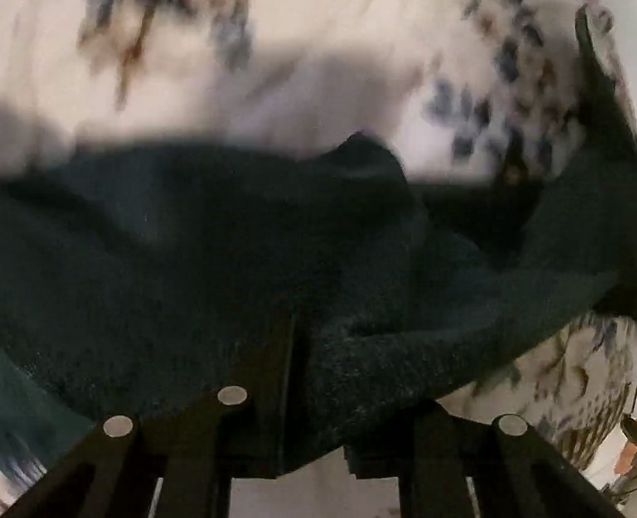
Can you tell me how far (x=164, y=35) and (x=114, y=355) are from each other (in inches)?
7.56

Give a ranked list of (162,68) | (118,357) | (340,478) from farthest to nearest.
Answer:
(340,478) → (162,68) → (118,357)

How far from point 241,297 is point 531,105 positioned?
293mm

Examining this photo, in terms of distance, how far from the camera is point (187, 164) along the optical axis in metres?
0.178

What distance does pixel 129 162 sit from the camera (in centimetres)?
18.0

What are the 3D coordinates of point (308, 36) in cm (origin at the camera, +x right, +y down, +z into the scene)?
(-0.7, -15.1, 22.0)

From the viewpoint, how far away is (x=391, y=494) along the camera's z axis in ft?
0.869

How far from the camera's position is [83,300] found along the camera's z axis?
0.518 feet

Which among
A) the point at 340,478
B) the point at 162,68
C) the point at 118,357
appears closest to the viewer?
the point at 118,357

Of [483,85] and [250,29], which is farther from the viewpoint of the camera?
[483,85]

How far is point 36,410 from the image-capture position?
0.160 m

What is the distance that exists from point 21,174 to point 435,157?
281 mm

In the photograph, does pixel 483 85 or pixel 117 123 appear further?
pixel 483 85

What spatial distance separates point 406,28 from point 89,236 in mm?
263

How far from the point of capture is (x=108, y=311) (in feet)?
0.519

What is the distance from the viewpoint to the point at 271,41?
0.213 meters

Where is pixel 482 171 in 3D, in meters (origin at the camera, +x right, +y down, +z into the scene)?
(0.126, -0.065, 0.258)

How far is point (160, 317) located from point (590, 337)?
422mm

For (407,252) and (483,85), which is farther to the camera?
(483,85)

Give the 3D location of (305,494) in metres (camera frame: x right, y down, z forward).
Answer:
(-0.010, 0.180, 0.242)

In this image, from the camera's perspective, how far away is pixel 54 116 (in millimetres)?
173

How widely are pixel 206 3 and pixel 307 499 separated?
1.195ft

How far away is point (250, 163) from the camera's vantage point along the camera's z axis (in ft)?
0.591
